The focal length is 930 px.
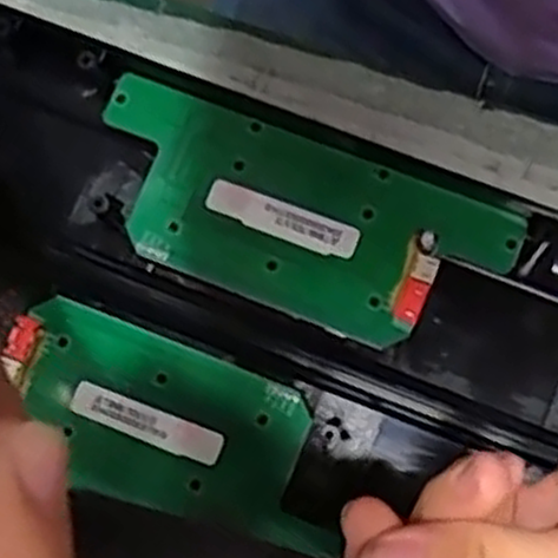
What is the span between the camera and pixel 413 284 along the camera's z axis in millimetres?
279

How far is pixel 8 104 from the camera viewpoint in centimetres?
31.7

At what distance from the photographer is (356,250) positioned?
0.29 metres

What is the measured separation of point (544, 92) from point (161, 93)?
0.24 metres

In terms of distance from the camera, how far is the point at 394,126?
0.31 metres

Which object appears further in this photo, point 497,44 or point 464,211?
point 497,44

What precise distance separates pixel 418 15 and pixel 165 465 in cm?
29.7

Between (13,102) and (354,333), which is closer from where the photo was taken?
(354,333)

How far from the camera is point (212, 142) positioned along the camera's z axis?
29.9cm

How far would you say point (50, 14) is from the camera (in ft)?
1.07

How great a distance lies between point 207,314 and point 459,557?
12.6 cm

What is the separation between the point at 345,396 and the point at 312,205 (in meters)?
0.06

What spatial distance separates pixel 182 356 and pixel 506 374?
0.10 metres

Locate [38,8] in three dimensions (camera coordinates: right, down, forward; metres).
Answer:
(-0.083, -0.093, 0.329)

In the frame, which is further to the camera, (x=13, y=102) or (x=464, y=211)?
(x=13, y=102)

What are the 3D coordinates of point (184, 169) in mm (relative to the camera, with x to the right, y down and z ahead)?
(-30, -35, 297)

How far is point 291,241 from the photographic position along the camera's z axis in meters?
0.29

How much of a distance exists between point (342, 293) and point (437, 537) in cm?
9.6

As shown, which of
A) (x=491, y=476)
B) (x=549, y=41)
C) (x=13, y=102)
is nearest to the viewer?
(x=491, y=476)

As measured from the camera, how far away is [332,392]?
28.9 cm

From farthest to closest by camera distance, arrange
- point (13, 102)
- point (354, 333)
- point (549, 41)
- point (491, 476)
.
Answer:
point (549, 41), point (13, 102), point (354, 333), point (491, 476)

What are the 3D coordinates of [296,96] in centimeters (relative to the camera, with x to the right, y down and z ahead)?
(0.6, -6.2, 31.5)

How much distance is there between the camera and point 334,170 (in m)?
0.29
